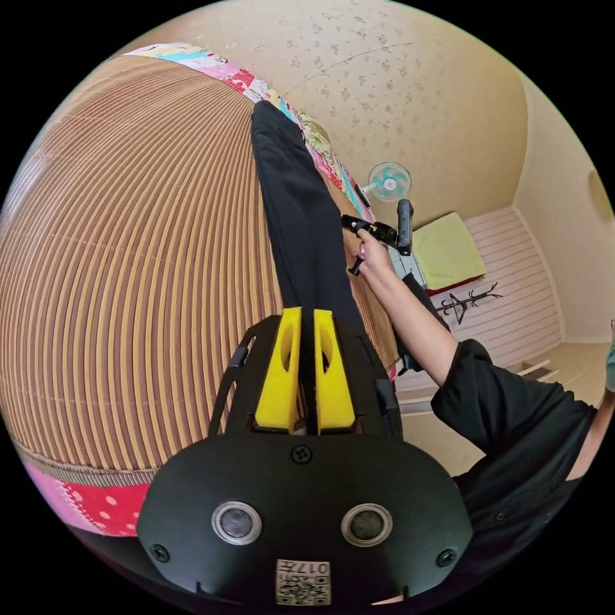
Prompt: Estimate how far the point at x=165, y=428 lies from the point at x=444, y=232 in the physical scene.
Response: 314.6 centimetres

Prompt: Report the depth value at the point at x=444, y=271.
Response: 214.4 centimetres

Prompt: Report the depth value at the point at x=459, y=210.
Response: 193.2 centimetres

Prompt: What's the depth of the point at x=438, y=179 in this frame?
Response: 151.2 centimetres

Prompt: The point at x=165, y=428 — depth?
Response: 9.4 centimetres

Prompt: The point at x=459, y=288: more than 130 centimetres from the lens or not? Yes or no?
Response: yes

